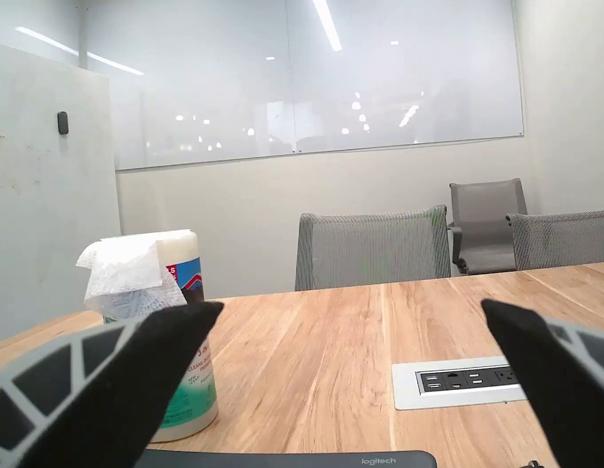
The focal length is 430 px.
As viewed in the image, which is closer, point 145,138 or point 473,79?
point 473,79

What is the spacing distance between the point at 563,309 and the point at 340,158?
216.7 centimetres

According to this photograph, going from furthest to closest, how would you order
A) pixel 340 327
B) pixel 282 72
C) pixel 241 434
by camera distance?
1. pixel 282 72
2. pixel 340 327
3. pixel 241 434

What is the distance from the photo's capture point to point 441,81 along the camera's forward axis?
8.507 ft

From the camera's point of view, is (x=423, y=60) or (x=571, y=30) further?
(x=423, y=60)

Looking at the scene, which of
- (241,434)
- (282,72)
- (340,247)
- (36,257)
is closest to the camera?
(241,434)

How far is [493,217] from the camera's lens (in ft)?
8.142

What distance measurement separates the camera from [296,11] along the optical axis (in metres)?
2.713

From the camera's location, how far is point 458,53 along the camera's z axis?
255.2 centimetres

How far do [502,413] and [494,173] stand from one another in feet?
8.052

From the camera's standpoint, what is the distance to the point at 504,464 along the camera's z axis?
0.347 metres

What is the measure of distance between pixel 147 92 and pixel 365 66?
1.521 metres

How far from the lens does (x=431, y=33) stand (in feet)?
8.433

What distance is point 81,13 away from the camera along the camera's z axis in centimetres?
295.0

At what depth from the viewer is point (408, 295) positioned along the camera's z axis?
3.023 ft

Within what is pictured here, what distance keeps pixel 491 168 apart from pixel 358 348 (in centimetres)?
230.6

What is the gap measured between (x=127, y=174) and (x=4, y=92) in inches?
44.03

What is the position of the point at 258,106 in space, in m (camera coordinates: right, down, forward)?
(-0.303, -0.849, 2.825)

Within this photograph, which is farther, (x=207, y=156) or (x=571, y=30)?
(x=207, y=156)

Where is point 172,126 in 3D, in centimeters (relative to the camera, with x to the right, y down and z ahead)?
(-89.9, -72.9, 294.1)

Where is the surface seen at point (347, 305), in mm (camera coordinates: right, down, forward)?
(94, 151, 905)

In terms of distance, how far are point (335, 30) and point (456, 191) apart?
131.5 centimetres

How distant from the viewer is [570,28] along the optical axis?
68.22 inches
